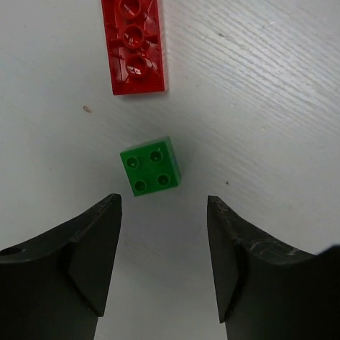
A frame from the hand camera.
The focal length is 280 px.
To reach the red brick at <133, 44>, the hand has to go left.
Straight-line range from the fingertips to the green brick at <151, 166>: 36 millimetres.
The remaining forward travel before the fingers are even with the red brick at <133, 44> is 83 millimetres.
